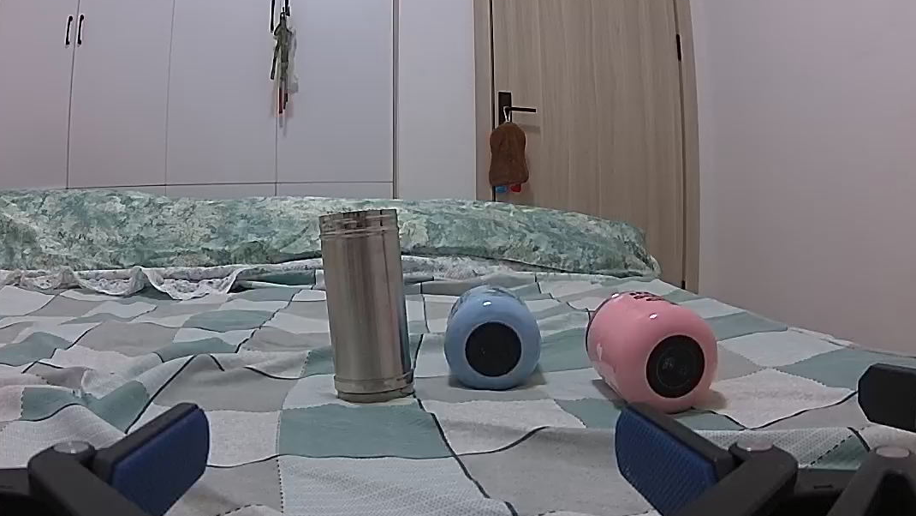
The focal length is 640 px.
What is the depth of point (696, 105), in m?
2.305
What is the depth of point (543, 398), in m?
0.451
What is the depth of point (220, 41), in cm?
215.9
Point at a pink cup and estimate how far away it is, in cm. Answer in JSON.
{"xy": [652, 350], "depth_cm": 40.2}
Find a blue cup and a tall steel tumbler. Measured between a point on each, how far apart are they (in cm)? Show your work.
Blue cup: at (490, 330), depth ≈ 49.5 cm
Tall steel tumbler: at (362, 264), depth ≈ 47.1 cm
Offset in the image plane ≈ 11.1 cm
Depth offset = 49.5 - 47.1 = 2.4 cm
Straight-line distance = √(offset in the image plane² + depth offset²) = √(11.1² + 2.4²) = 11.4 cm
